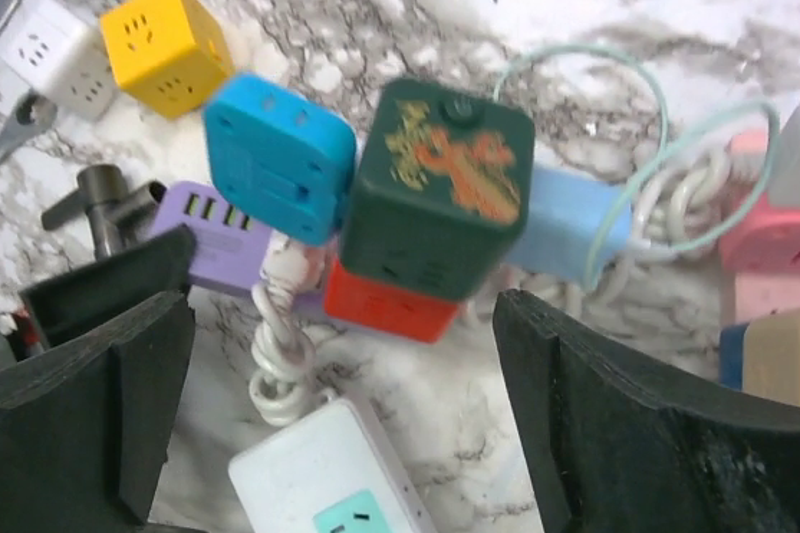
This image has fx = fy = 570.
If a curtain were drawn across the photo starting from the left edge, would the pink adapter block at x=779, y=240 be hidden before the centre is?
1. yes
2. no
2. no
To set a block down between the pink adapter block at x=779, y=240 and the dark green cube socket in the image, which side of the pink adapter block at x=779, y=240 should it go on, left or right?
1. right
2. left
2. left
Making a collage where they overlap and the real depth order is kept, which of the dark green cube socket or the pink adapter block at x=779, y=240 goes in front?
1. the pink adapter block
2. the dark green cube socket
2. the dark green cube socket
